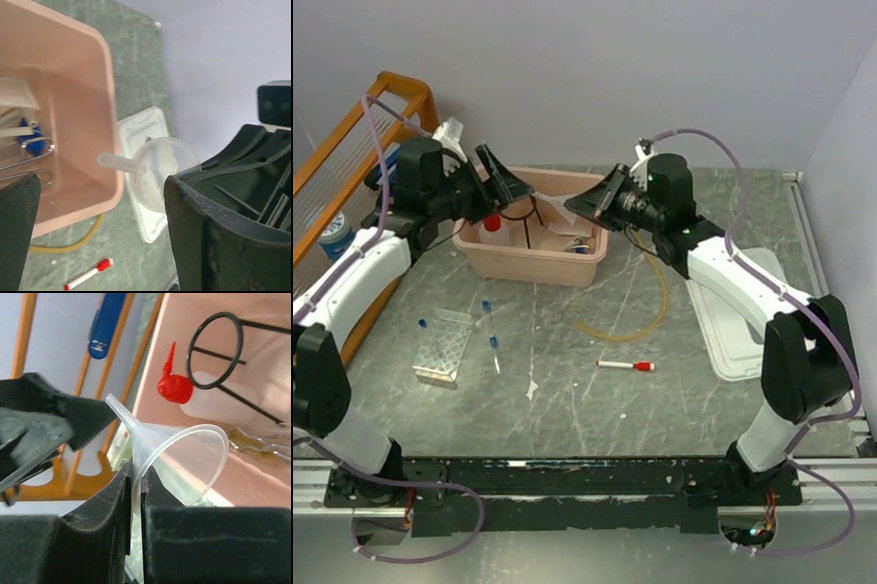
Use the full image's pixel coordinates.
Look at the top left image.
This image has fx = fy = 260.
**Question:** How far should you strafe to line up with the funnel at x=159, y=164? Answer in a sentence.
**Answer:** The lateral move that lines the hand up with the funnel at x=159, y=164 is 4.5 cm right.

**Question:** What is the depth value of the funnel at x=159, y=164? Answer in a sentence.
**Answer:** The distance between the lens and the funnel at x=159, y=164 is 21.4 cm.

